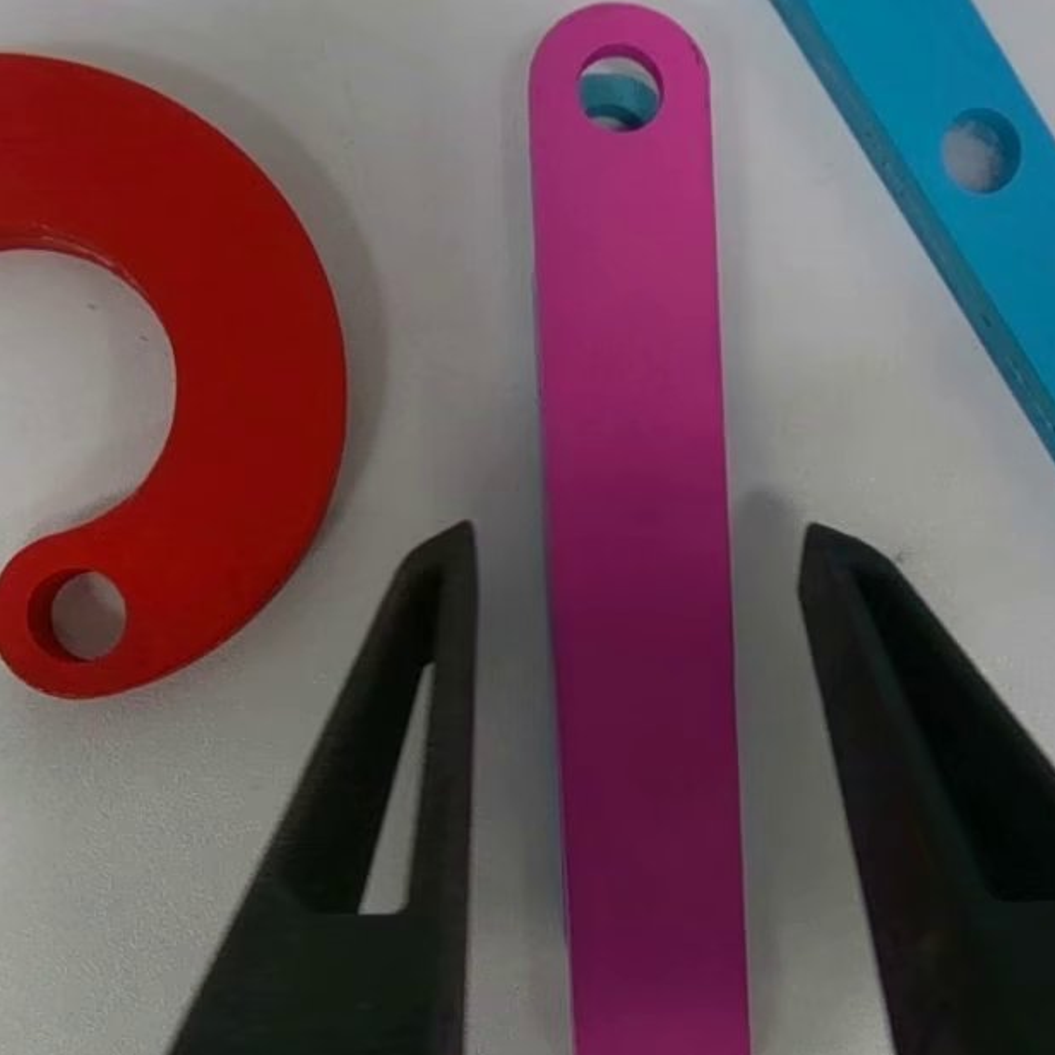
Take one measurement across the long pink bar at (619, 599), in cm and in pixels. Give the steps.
Physical span ~ 2.0 cm
Edge pixels: (548, 603), (732, 595)
Apparent span = sqrt((732 - 548)**2 + (603 - 595)**2) = 184 px
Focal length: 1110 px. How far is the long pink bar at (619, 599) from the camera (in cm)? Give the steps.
Distance from the camera = focal length * physical span / apparent span = 1110 * 2.0 / 184 = 12.1 cm
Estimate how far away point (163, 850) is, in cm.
12.4
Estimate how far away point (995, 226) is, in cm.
13.0
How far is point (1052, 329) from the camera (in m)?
0.131
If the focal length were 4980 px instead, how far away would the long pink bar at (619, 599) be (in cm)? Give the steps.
Distance from the camera = focal length * physical span / apparent span = 4980 * 2.0 / 184 = 54.1 cm
